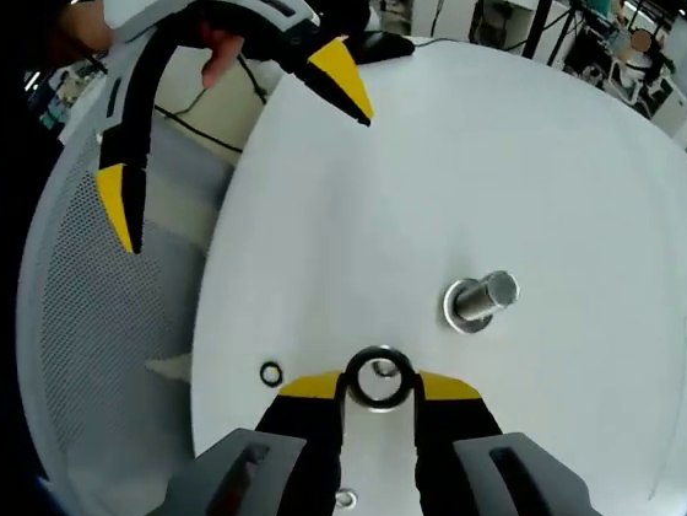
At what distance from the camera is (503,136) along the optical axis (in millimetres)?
205

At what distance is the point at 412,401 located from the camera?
0.146 m

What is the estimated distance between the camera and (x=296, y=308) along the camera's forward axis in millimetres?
179

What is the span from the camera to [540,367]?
13.6cm

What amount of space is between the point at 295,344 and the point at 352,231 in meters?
0.091

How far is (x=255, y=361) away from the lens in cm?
17.1

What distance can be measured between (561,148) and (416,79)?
18.7 centimetres

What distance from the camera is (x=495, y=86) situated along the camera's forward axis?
0.234m

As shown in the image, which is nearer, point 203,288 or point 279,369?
point 279,369

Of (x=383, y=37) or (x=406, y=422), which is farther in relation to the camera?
(x=383, y=37)

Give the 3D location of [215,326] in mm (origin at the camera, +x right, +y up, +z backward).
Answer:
(-103, -53, -184)

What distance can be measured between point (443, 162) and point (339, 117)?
4.52 inches

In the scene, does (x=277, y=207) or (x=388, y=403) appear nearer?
(x=388, y=403)

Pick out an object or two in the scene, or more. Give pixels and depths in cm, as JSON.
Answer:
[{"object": "bolt", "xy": [482, 299], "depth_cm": 10.7}]

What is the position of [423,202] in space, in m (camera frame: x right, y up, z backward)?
(0.062, 0.044, -0.192)

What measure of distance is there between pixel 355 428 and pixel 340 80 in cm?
20.3

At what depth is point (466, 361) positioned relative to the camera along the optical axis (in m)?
0.149

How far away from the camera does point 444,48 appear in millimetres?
274
